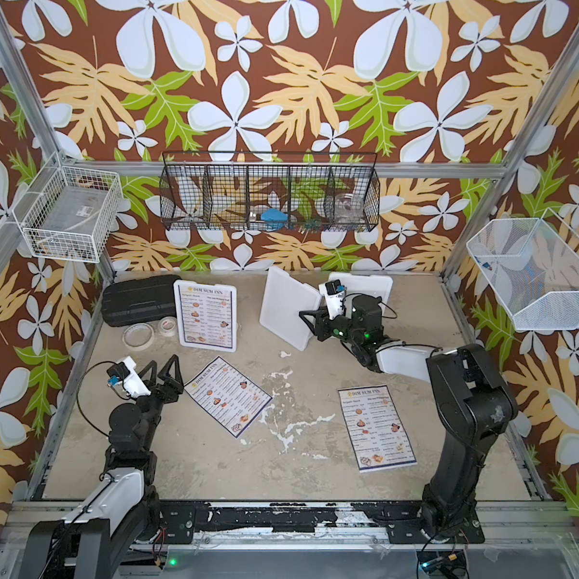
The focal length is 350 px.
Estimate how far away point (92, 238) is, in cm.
77.5
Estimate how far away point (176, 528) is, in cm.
75.0
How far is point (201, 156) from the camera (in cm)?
93.9
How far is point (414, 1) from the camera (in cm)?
69.0
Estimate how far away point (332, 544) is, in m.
0.745
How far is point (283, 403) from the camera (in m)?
0.939
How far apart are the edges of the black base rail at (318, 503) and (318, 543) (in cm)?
7.4
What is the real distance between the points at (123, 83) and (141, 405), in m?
0.718
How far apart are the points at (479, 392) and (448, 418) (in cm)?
6.1
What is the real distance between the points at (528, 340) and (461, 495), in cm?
48.8
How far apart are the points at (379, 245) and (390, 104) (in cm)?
45.6
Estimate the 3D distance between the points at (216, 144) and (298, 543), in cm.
95.4
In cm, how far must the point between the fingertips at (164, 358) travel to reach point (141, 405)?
12.8
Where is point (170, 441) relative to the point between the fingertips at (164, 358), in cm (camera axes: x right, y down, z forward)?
-0.2, 21.7, 6.5
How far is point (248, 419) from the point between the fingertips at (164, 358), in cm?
26.8
